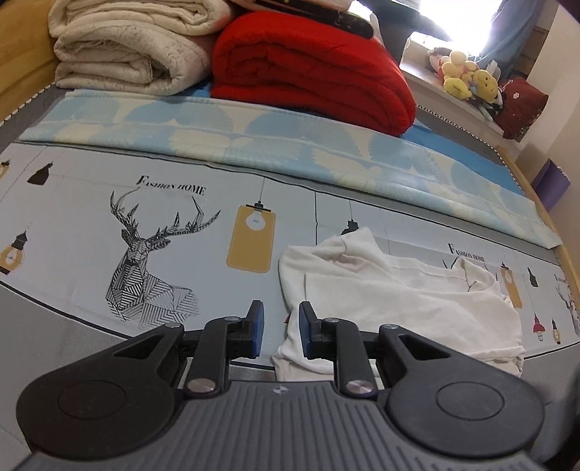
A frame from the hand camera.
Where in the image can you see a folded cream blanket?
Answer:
(127, 57)
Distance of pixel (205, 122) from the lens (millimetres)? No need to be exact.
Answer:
543 millimetres
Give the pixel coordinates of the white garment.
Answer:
(399, 308)
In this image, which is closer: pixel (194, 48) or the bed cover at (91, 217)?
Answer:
the bed cover at (91, 217)
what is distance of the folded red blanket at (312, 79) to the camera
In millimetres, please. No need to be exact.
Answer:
573 millimetres
